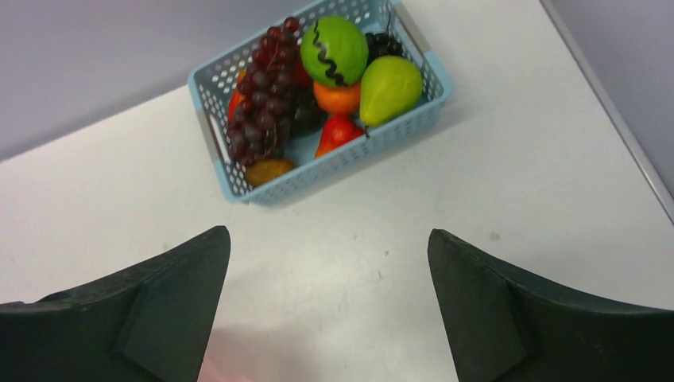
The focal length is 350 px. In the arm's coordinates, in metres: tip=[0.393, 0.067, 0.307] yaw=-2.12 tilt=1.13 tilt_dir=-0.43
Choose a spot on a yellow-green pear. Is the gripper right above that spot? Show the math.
Yellow-green pear: pixel (389, 89)
Where the gripper would land: (386, 262)
Gap right in the image ~ 0.018 m
Gap up in the image ~ 0.189 m
Image right, in the arm's axes = (cos(yaw), sin(yaw)) = (cos(-2.12), sin(-2.12)) = (-0.522, -0.853)
Image up, in the arm's axes = (-sin(yaw), cos(yaw)) = (0.853, -0.522)
Move = gap right * image right + gap up * image up = 0.018 * (-0.522, -0.853) + 0.189 * (0.853, -0.522) = (0.152, -0.114) m
Target = tip + move = (0.393, 0.067) + (0.152, -0.114) = (0.545, -0.047) m
Length of the move = sqrt(0.152**2 + (-0.114)**2) = 0.190 m
Lined up (within 0.02 m)? 0.190 >= 0.02, so no
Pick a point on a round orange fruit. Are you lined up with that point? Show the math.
Round orange fruit: pixel (337, 98)
Where the gripper would land: (386, 262)
Gap right in the image ~ -0.051 m
Gap up in the image ~ 0.207 m
Image right, in the arm's axes = (cos(yaw), sin(yaw)) = (cos(-2.12), sin(-2.12)) = (-0.522, -0.853)
Image up, in the arm's axes = (-sin(yaw), cos(yaw)) = (0.853, -0.522)
Move = gap right * image right + gap up * image up = -0.051 * (-0.522, -0.853) + 0.207 * (0.853, -0.522) = (0.203, -0.065) m
Target = tip + move = (0.393, 0.067) + (0.203, -0.065) = (0.596, 0.002) m
Length of the move = sqrt(0.203**2 + (-0.065)**2) = 0.213 m
Lined up (within 0.02 m)? 0.213 >= 0.02, so no
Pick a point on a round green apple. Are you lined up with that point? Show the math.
Round green apple: pixel (333, 49)
Where the gripper would land: (386, 262)
Gap right in the image ~ -0.040 m
Gap up in the image ~ 0.226 m
Image right, in the arm's axes = (cos(yaw), sin(yaw)) = (cos(-2.12), sin(-2.12)) = (-0.522, -0.853)
Image up, in the arm's axes = (-sin(yaw), cos(yaw)) = (0.853, -0.522)
Move = gap right * image right + gap up * image up = -0.040 * (-0.522, -0.853) + 0.226 * (0.853, -0.522) = (0.214, -0.084) m
Target = tip + move = (0.393, 0.067) + (0.214, -0.084) = (0.607, -0.017) m
Length of the move = sqrt(0.214**2 + (-0.084)**2) = 0.230 m
Lined up (within 0.02 m)? 0.230 >= 0.02, so no
